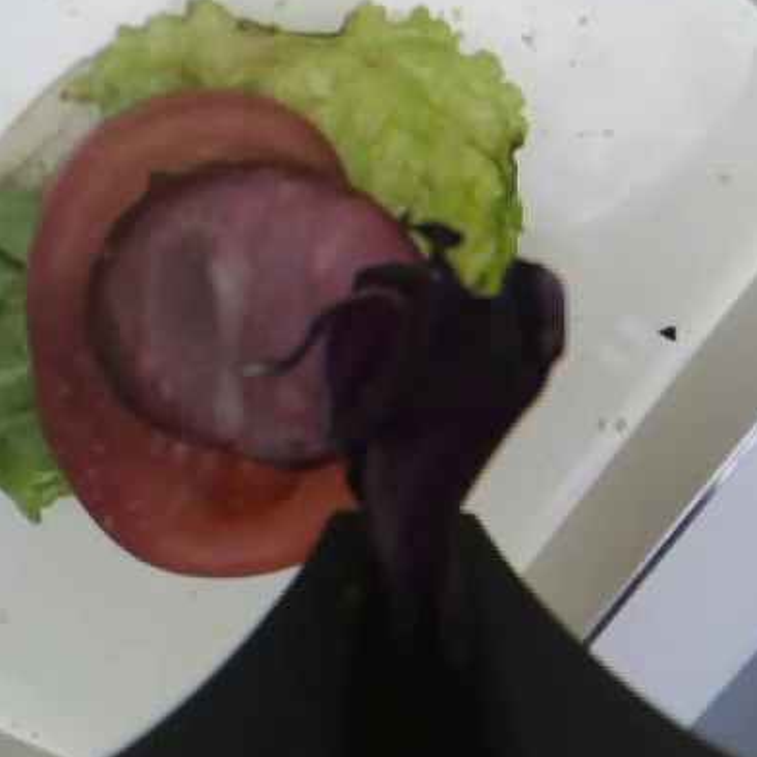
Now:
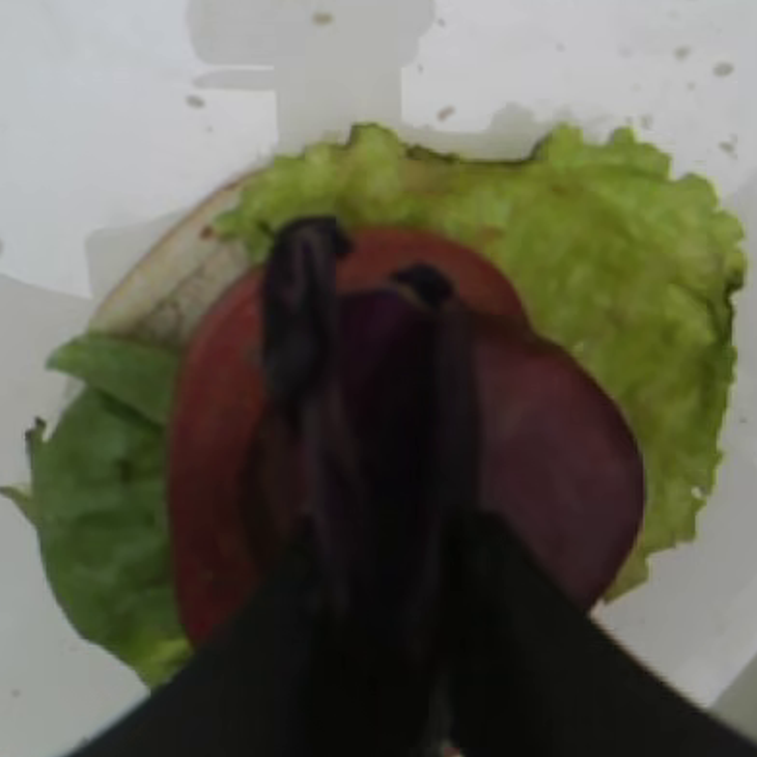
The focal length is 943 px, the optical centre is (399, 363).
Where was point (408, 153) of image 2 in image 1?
[239, 26]
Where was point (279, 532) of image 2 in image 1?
[120, 338]
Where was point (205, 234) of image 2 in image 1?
[63, 97]
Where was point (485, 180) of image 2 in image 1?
[307, 52]
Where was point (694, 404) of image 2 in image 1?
[491, 252]
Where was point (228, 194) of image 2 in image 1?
[86, 64]
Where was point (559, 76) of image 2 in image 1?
out of view
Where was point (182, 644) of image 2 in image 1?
[55, 473]
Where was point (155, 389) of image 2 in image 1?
[19, 229]
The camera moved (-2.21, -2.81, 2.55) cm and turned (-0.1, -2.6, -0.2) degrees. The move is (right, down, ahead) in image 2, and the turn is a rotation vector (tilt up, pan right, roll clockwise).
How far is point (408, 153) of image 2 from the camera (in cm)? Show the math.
Same point in image 1: (239, 26)
Lens distortion: small
Without the rotation = (239, 26) rotated by (0.1, 2.6, 0.2) degrees = (284, 26)
Parallax in y = 26 - 153 = -127 px
Pixels from centre = 26 - 363 = -337 px
Depth = (focal length × move down - pixels from centre × move ahead) / parallax = (943 × (-2.81) - (-337) × 2.55) / (-127) = (-2649.83 - (-859.35)) / (-127) = -1790.48 / (-127) = 14.1 cm
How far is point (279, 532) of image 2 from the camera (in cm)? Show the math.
Same point in image 1: (120, 338)
Lens distortion: small
Without the rotation = (120, 338) rotated by (0.1, 2.6, 0.2) degrees = (166, 336)
Parallax in y = 336 - 532 = -196 px
Pixels from centre = 336 - 363 = -27 px
Depth = (focal length × move down - pixels from centre × move ahead) / parallax = (943 × (-2.81) - (-27) × 2.55) / (-196) = (-2649.83 - (-68.85)) / (-196) = -2580.98 / (-196) = 13.2 cm
